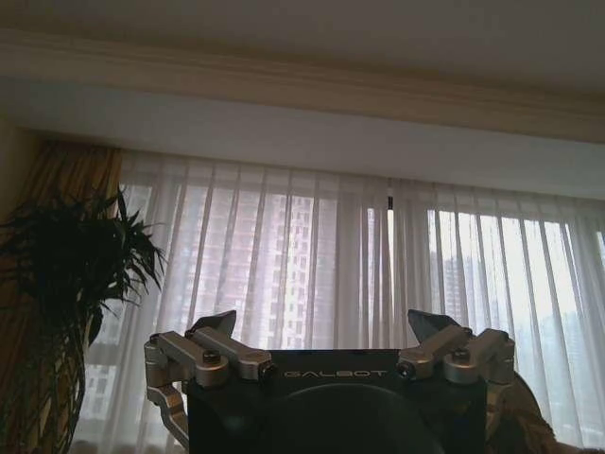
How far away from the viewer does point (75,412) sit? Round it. 5 ft.
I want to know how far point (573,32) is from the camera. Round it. 5 ft.
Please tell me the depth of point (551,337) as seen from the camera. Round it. 8 ft.
